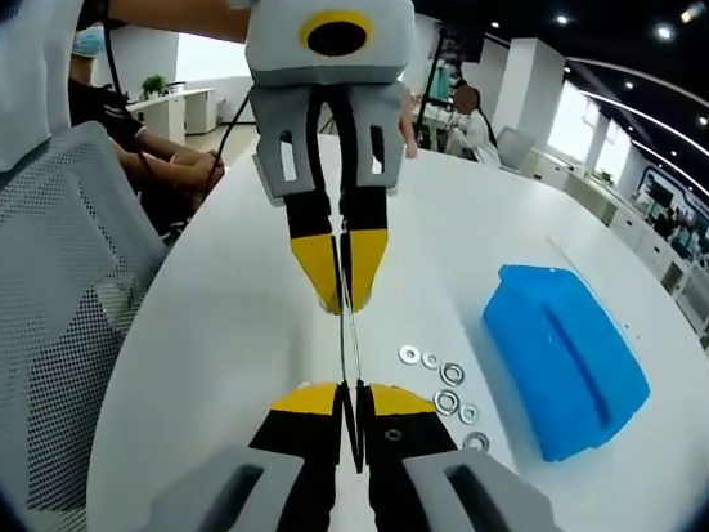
### Which is further off, the blue container at <547, 392> or the surface at <265, 291>?
A. the surface at <265, 291>
B. the blue container at <547, 392>
A

### Which is further off, the surface at <259, 57> or the surface at <386, 299>?
A. the surface at <386, 299>
B. the surface at <259, 57>
A

### Which is further off, the surface at <390, 381> or the surface at <418, 272>?
A. the surface at <418, 272>
B. the surface at <390, 381>
A

### Which is further off, the surface at <174, 76> or the surface at <151, 166>?
A. the surface at <174, 76>
B. the surface at <151, 166>
A

### Tell me the distance between the blue container at <547, 392> and the surface at <390, 381>.
A. 24.4 cm
B. 11.4 cm
C. 52.3 cm
D. 5.3 cm
B

